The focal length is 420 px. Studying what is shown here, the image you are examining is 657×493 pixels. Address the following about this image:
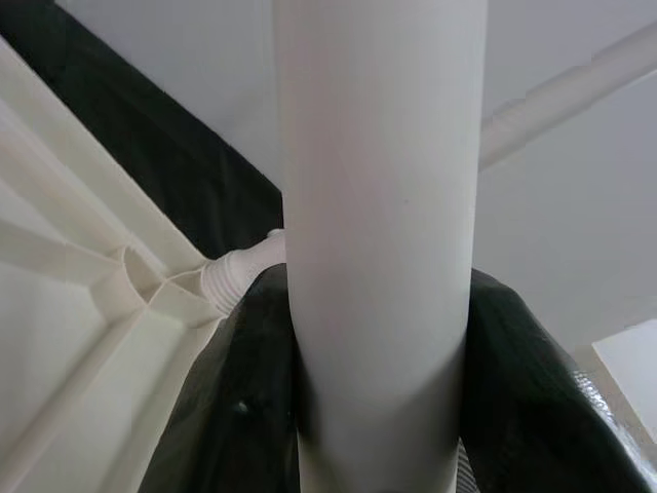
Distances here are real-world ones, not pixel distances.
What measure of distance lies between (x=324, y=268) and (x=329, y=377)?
17 mm

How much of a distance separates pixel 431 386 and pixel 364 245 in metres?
0.025

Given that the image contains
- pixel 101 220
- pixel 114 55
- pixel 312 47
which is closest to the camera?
pixel 312 47

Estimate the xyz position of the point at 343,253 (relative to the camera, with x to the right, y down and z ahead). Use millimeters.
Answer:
(1, 1, 61)

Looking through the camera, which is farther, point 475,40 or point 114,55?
point 114,55

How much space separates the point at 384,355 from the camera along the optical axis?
0.062m

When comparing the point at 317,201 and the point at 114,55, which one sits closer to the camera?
the point at 317,201

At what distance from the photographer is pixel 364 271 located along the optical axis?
60mm

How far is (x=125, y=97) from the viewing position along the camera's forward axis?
0.443m

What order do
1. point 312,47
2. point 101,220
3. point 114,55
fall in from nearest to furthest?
point 312,47 → point 101,220 → point 114,55

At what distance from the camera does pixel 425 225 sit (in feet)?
0.198

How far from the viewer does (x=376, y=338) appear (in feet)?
0.201

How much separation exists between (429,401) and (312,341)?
0.021m

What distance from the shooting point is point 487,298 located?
6.9 centimetres

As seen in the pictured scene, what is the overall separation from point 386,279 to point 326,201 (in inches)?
0.56

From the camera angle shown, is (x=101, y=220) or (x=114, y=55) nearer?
(x=101, y=220)

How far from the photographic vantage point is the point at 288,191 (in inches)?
2.61

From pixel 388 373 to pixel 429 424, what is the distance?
0.013 m

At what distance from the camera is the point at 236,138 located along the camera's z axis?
0.545 metres

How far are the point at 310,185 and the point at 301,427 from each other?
0.041m

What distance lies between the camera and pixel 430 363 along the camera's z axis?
0.064 m

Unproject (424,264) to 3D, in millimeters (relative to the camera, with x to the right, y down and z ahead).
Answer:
(13, 3, 61)

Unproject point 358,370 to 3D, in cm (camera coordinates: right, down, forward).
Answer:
(0.3, 1.9, 6.2)
